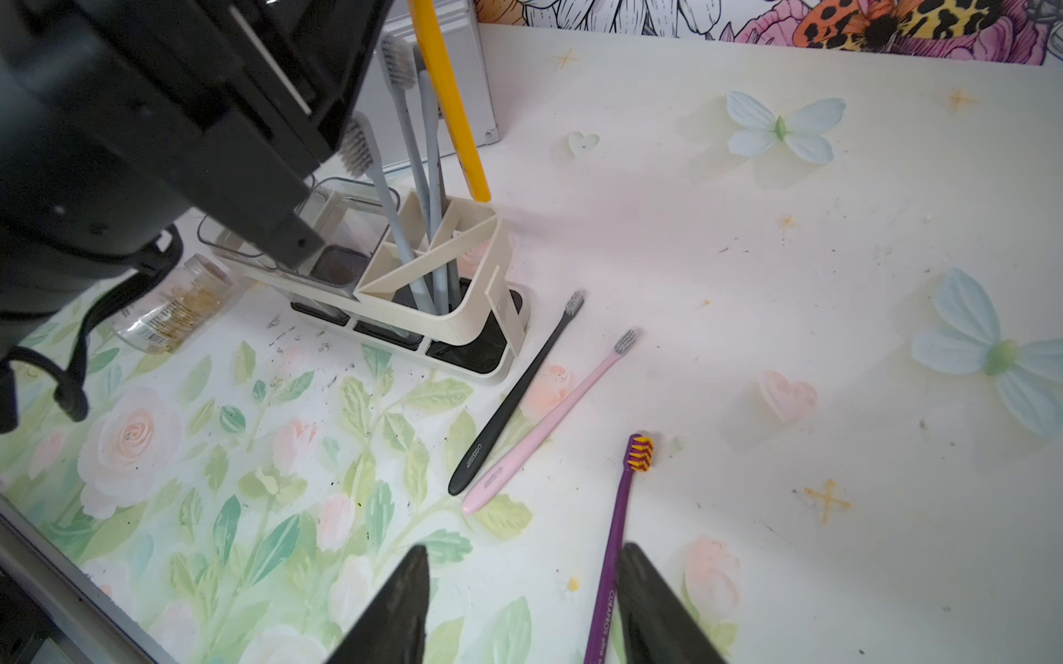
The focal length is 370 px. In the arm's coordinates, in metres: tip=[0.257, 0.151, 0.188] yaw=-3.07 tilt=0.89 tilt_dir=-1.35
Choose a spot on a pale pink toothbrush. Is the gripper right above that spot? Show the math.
Pale pink toothbrush: at (552, 419)
Spot straight below the gripper: (570, 535)
Offset right in the image ≈ -0.011 m
Offset up in the image ≈ 0.077 m
Image right, in the arm's axes = (cos(yaw), sin(yaw)) = (cos(-3.07), sin(-3.07)) = (-0.997, -0.072)
Image up, in the arm's axes = (-sin(yaw), cos(yaw)) = (0.072, -0.997)
Move = offset right × image right + offset up × image up = -0.011 × (-0.997, -0.072) + 0.077 × (0.072, -0.997) = (0.017, -0.076) m
Goal = tip + move = (0.257, 0.151) + (0.017, -0.076) = (0.274, 0.075) m
Length of the move = √(0.017² + (-0.076)²) = 0.078 m
Lined up (within 0.02 m)? 0.078 ≥ 0.02, so no
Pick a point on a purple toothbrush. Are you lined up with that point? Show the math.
Purple toothbrush: at (621, 518)
Spot straight below the gripper: (570, 535)
Offset right in the image ≈ 0.036 m
Offset up in the image ≈ 0.010 m
Image right, in the arm's axes = (cos(yaw), sin(yaw)) = (cos(-3.07), sin(-3.07)) = (-0.997, -0.072)
Image up, in the arm's axes = (-sin(yaw), cos(yaw)) = (0.072, -0.997)
Move = offset right × image right + offset up × image up = 0.036 × (-0.997, -0.072) + 0.010 × (0.072, -0.997) = (-0.035, -0.013) m
Goal = tip + move = (0.257, 0.151) + (-0.035, -0.013) = (0.222, 0.138) m
Length of the move = √((-0.035)² + (-0.013)²) = 0.037 m
Lined up (within 0.02 m)? 0.037 ≥ 0.02, so no
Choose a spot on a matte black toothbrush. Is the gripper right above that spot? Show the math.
Matte black toothbrush: at (513, 402)
Spot straight below the gripper: (570, 535)
Offset right in the image ≈ -0.042 m
Offset up in the image ≈ 0.089 m
Image right, in the arm's axes = (cos(yaw), sin(yaw)) = (cos(-3.07), sin(-3.07)) = (-0.997, -0.072)
Image up, in the arm's axes = (-sin(yaw), cos(yaw)) = (0.072, -0.997)
Move = offset right × image right + offset up × image up = -0.042 × (-0.997, -0.072) + 0.089 × (0.072, -0.997) = (0.048, -0.086) m
Goal = tip + move = (0.257, 0.151) + (0.048, -0.086) = (0.305, 0.065) m
Length of the move = √(0.048² + (-0.086)²) = 0.098 m
Lined up (within 0.02 m)? 0.098 ≥ 0.02, so no
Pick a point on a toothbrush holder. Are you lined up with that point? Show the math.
Toothbrush holder: at (477, 275)
Spot straight below the gripper: (570, 535)
Offset right in the image ≈ -0.041 m
Offset up in the image ≈ 0.129 m
Image right, in the arm's axes = (cos(yaw), sin(yaw)) = (cos(-3.07), sin(-3.07)) = (-0.997, -0.072)
Image up, in the arm's axes = (-sin(yaw), cos(yaw)) = (0.072, -0.997)
Move = offset right × image right + offset up × image up = -0.041 × (-0.997, -0.072) + 0.129 × (0.072, -0.997) = (0.050, -0.126) m
Goal = tip + move = (0.257, 0.151) + (0.050, -0.126) = (0.307, 0.025) m
Length of the move = √(0.050² + (-0.126)²) = 0.136 m
Lined up (within 0.02 m)? 0.136 ≥ 0.02, so no
